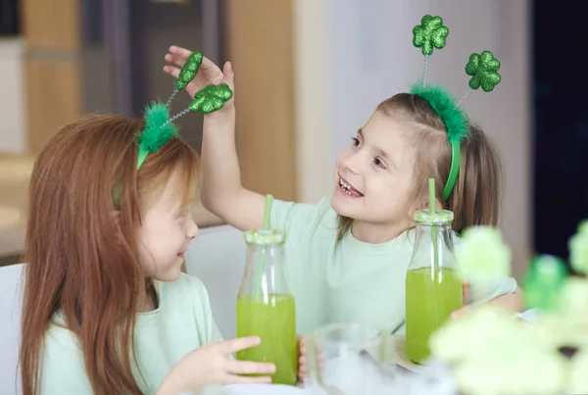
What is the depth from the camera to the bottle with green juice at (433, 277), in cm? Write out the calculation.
Edges: (428, 209), (425, 362)
Actual size across the line of sight: about 19.0 cm
Size in the image = sqrt((428 - 425)^2 + (362 - 209)^2) = 153 px
Focal length: about 1370 px
Depth = focal length * actual size / size in the image = 1370 * 19.0 / 153 = 170.1 cm
